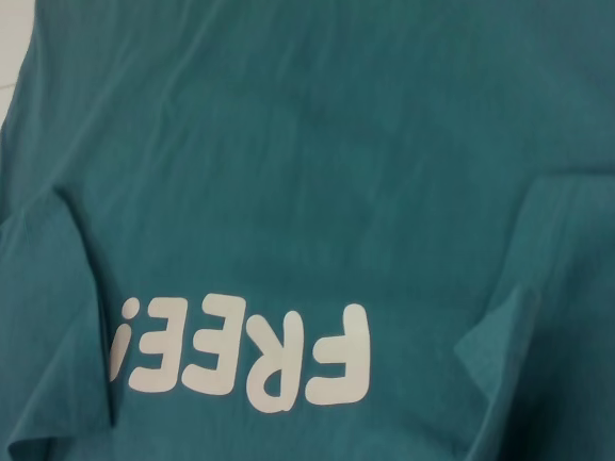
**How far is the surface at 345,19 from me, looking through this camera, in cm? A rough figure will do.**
38 centimetres.

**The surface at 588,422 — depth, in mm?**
251 millimetres.

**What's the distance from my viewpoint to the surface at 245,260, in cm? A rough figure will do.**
36 centimetres.

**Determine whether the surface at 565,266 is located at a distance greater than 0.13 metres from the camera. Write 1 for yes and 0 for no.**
1

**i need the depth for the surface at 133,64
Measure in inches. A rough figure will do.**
18 inches.

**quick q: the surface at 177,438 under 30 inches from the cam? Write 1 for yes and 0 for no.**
1

